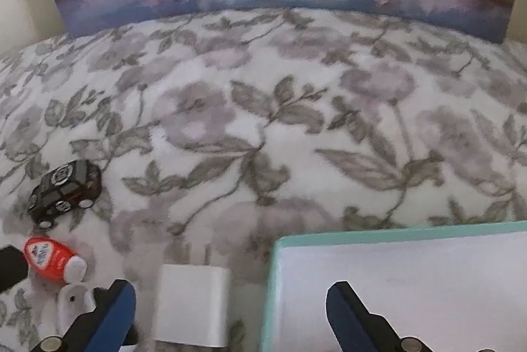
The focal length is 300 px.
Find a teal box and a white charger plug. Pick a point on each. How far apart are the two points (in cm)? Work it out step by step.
Teal box: at (432, 236), depth ~ 13.7 cm
White charger plug: at (191, 309), depth ~ 14.4 cm
Difference in the image plane ~ 13.6 cm
Depth difference = 14.4 - 13.7 = 0.7 cm
Straight-line distance = sqrt(difference in the image plane**2 + depth difference**2) = sqrt(13.6**2 + 0.7**2) = 13.6 cm
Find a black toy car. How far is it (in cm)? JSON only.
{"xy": [66, 190], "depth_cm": 19.5}
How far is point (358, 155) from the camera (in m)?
0.191
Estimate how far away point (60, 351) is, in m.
0.065
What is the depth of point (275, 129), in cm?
21.0
